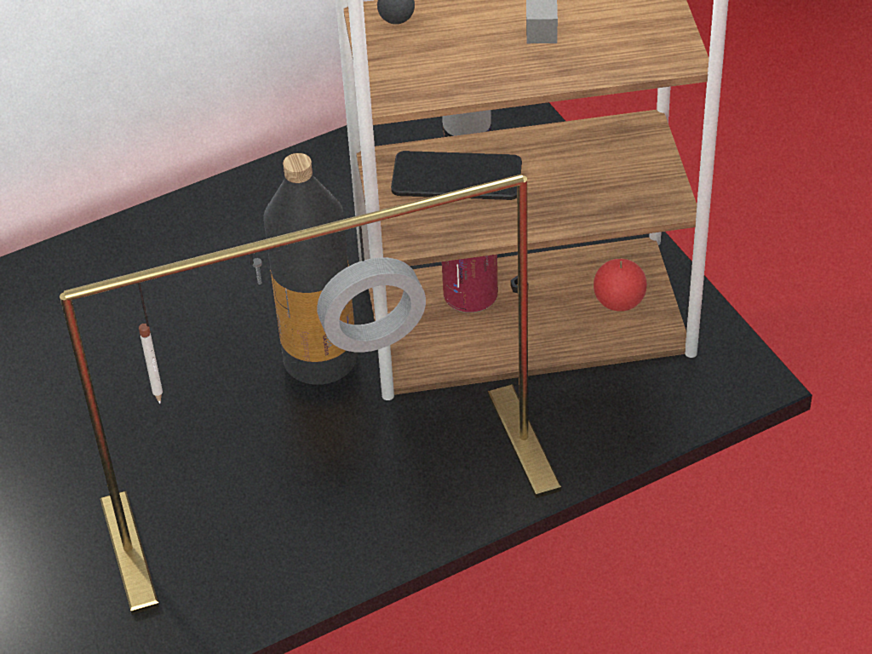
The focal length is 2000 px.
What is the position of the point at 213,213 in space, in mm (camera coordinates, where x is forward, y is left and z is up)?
(2542, 283, 145)

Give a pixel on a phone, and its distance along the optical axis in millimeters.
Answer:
(452, 173), 2245 millimeters

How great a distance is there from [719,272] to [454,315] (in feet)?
3.565

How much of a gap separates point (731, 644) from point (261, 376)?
0.908 meters

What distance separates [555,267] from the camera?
2.441m

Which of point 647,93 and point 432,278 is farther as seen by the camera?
point 647,93

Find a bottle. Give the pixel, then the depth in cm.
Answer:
[306, 273], 220.3 cm

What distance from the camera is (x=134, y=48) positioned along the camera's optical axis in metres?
2.499

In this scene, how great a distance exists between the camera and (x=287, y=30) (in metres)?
2.602

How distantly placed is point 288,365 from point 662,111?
1.725ft

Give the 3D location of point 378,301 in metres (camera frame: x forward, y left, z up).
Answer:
(2.197, 0.063, 0.028)

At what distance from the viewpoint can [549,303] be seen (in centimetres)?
240.0

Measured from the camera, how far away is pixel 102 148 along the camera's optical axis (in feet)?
8.466

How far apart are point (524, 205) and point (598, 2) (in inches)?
10.89

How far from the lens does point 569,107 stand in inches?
144.65

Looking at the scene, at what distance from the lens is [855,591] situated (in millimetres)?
2924

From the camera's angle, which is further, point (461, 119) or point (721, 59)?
point (461, 119)

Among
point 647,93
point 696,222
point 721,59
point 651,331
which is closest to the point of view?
point 721,59

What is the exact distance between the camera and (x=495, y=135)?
2.297 meters
